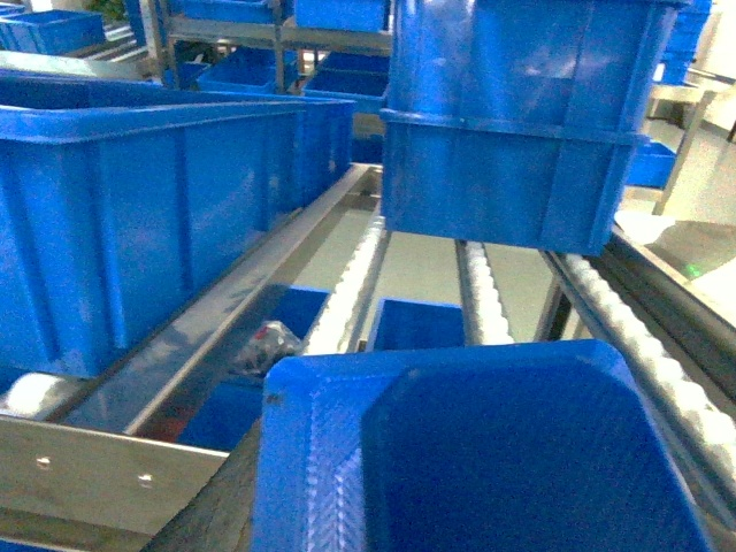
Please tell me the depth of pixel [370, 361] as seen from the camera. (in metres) 0.092 metres.
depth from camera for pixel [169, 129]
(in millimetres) 339 millimetres.
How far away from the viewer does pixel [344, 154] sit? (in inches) 36.2 inches.
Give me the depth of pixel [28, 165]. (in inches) 10.4 inches.
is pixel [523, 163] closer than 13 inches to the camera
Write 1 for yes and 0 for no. 0
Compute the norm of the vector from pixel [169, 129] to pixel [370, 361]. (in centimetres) 31.8 centimetres.
